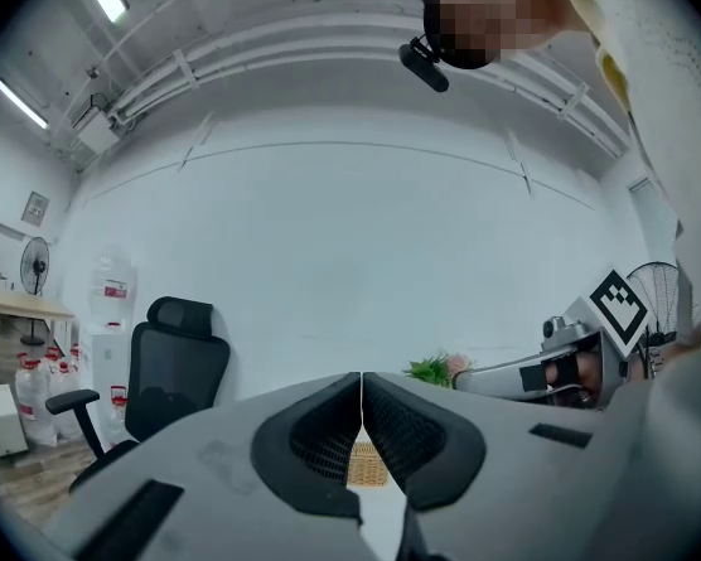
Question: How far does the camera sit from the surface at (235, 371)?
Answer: 74.3 cm.

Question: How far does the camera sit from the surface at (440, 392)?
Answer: 7.5 cm.

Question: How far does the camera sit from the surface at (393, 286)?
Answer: 79.5 cm.

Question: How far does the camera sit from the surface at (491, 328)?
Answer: 72.7 cm.

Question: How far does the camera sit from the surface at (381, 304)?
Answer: 78.2 cm.

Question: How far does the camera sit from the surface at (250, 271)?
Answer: 83.9 cm.

